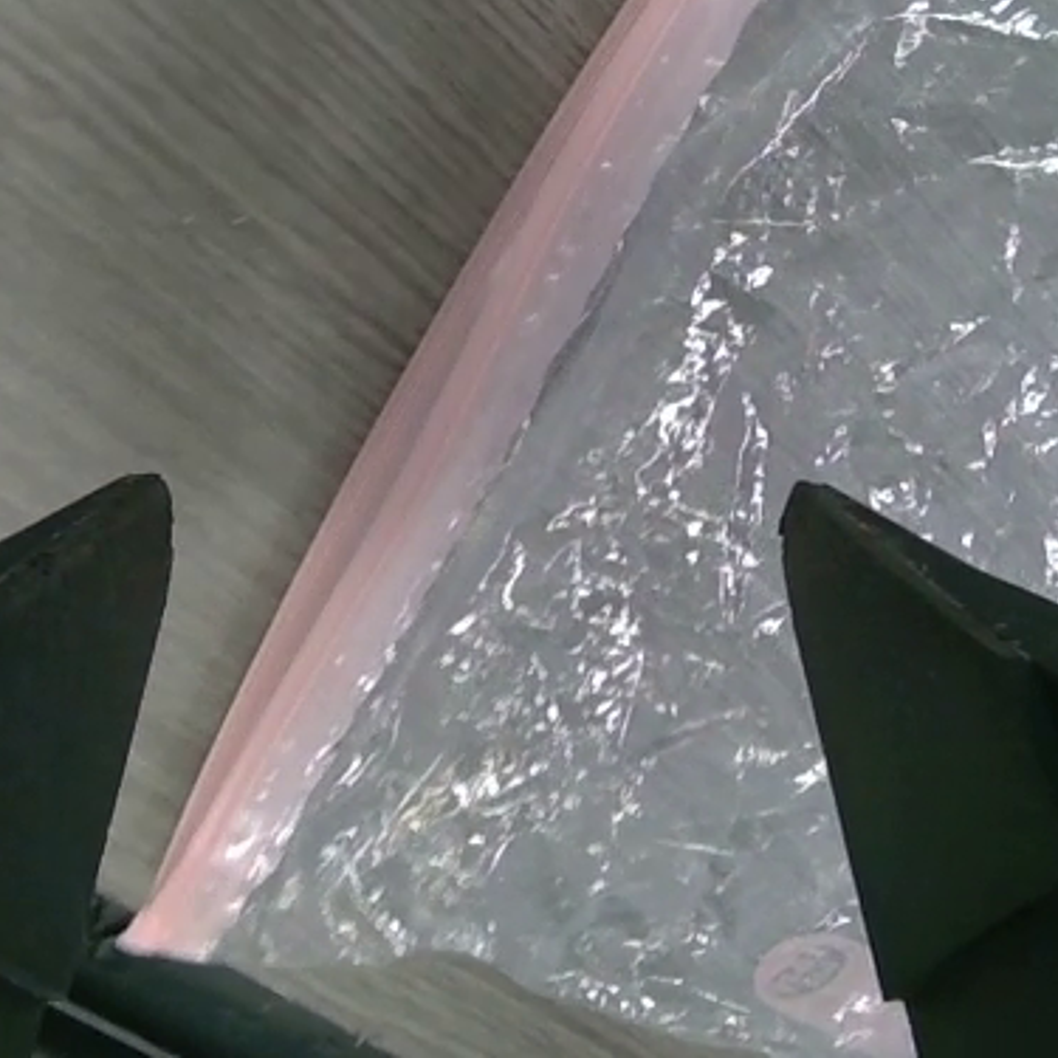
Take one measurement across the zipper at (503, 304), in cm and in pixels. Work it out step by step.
Real size ≈ 2.1 cm
Endpoints: (457, 278), (562, 339)
Size in the image = √((562 − 457)² + (339 − 278)²) = 121 px
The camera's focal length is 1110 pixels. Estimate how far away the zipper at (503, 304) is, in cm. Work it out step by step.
Depth = focal length × real size ÷ size in the image = 1110 × 2.1 ÷ 121 = 19.3 cm
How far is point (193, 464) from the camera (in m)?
0.19
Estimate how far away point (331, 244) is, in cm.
18.2
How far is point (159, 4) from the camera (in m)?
0.17
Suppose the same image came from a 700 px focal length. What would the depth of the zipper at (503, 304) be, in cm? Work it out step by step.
Depth = focal length × real size ÷ size in the image = 700 × 2.1 ÷ 121 = 12.1 cm
